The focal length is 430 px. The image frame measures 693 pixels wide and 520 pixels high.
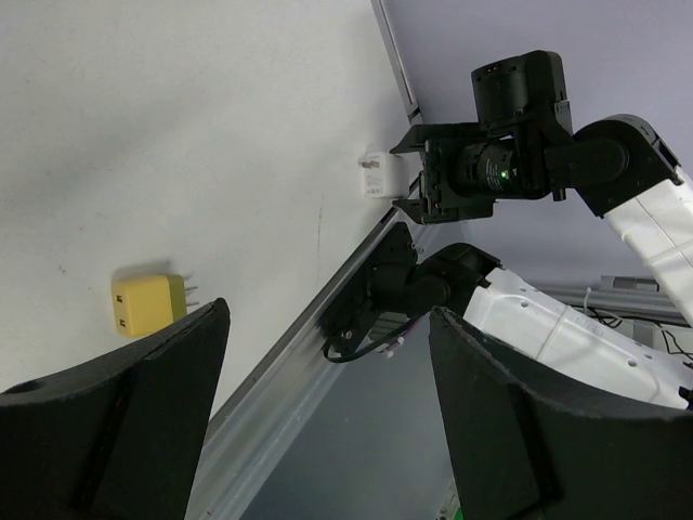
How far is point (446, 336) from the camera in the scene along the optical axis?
4.93 inches

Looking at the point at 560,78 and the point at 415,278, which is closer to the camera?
the point at 560,78

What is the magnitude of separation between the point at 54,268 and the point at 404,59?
546mm

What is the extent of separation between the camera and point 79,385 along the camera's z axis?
0.08 m

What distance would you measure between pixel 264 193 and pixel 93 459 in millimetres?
360

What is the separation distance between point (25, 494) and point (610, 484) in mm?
80

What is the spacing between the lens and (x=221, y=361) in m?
0.14

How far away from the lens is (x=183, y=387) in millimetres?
110

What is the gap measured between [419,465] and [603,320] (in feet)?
1.27

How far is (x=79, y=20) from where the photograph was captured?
0.28 meters

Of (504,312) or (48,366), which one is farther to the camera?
(504,312)

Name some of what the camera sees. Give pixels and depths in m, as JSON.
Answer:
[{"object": "yellow plug", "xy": [147, 304], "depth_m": 0.307}]

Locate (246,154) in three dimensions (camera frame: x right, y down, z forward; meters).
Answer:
(-0.092, -0.101, 0.396)

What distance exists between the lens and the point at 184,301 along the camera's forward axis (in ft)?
1.08

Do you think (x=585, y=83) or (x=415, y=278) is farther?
(x=585, y=83)

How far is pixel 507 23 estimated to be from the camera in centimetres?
53.1

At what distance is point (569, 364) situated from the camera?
15.11 inches

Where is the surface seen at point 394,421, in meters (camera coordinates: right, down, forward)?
(0.073, 0.232, 0.617)
